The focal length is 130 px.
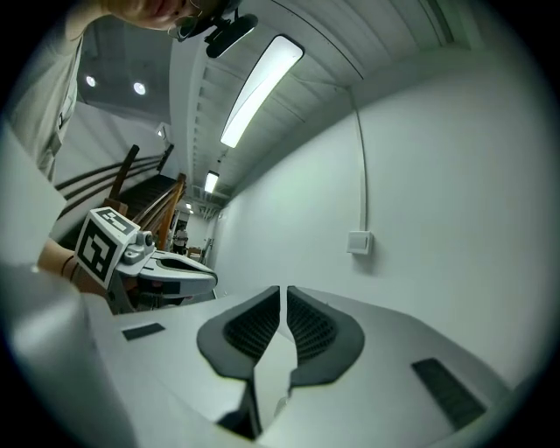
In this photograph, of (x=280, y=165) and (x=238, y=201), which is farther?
(x=238, y=201)

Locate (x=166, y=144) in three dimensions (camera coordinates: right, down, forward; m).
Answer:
(-4.512, -3.029, 3.797)

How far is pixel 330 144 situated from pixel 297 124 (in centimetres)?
76.4

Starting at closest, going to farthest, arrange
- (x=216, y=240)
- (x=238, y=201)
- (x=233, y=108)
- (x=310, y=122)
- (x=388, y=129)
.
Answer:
(x=388, y=129), (x=233, y=108), (x=310, y=122), (x=238, y=201), (x=216, y=240)

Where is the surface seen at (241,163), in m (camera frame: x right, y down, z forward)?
(-0.736, -1.067, 2.243)

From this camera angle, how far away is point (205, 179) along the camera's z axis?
3.160m

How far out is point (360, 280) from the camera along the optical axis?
0.430 m

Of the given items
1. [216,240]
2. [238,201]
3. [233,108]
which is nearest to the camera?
[233,108]

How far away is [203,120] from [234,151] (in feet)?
2.249

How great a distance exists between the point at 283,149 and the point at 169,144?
18.611 feet

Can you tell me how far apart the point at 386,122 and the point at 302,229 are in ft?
2.441

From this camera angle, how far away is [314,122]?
3.365ft

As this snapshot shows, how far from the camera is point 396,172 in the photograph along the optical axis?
406mm

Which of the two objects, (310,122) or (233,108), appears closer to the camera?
(233,108)

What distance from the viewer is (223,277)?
2.071 m

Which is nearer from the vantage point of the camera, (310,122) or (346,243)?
(346,243)

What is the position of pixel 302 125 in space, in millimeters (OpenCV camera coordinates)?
(218, -1012, 1208)

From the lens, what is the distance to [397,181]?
39.9cm

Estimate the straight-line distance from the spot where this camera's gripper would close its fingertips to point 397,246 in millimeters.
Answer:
470

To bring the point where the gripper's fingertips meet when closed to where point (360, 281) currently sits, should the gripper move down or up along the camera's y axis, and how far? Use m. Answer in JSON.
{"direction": "down", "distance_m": 0.170}

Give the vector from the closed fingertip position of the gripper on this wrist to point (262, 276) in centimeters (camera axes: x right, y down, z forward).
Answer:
(-14.4, 39.6, 92.0)

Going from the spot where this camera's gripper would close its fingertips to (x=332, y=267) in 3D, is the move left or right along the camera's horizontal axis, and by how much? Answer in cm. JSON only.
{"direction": "right", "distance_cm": 23.2}

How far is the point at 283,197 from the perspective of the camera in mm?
1109

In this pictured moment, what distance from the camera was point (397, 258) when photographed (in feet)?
1.137

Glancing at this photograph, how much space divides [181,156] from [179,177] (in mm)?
814

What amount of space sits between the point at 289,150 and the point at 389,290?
4.568 feet

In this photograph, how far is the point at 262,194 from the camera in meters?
1.524
